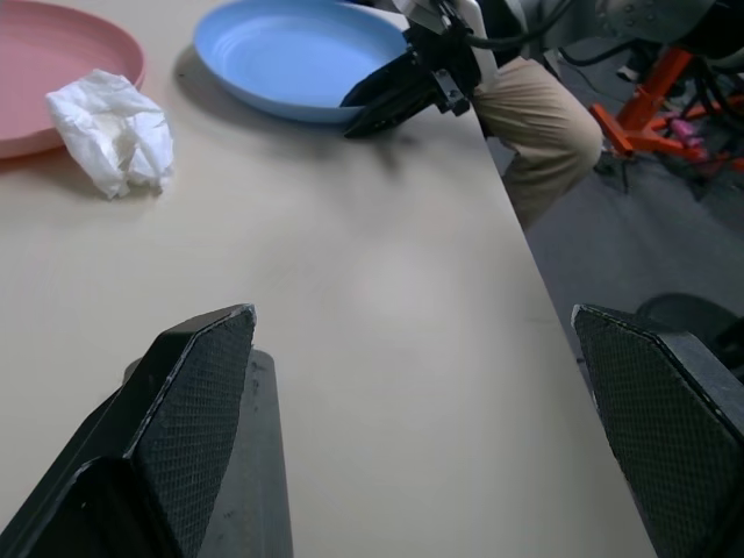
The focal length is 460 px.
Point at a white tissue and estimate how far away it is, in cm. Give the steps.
Pixel: (114, 130)
Opposite edges: (86, 75), (142, 185)
Span in pixels = √((142 - 86)² + (185 - 75)²) = 123 px
Physical span ≈ 7.3 cm
Distance = focal length · physical span / span in pixels = 460 · 7.3 / 123 = 27.3 cm
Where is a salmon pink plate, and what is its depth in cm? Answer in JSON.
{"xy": [73, 51], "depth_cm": 35.1}
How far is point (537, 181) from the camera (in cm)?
99.7
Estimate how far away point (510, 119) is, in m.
0.976
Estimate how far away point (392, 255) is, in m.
0.281
